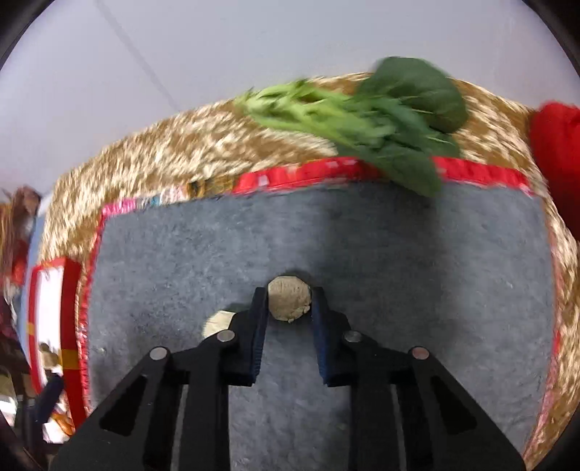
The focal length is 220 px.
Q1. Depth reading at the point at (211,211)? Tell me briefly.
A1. I'd estimate 148 mm.

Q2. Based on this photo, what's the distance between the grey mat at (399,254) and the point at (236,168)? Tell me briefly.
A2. About 125 mm, straight-line.

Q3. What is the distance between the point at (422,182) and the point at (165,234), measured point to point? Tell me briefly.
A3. Close to 177 mm.

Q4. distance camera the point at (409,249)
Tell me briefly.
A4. I'd estimate 110 mm.

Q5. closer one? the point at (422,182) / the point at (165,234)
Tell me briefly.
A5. It's the point at (422,182).

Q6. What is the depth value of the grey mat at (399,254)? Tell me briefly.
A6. The depth is 111 mm.

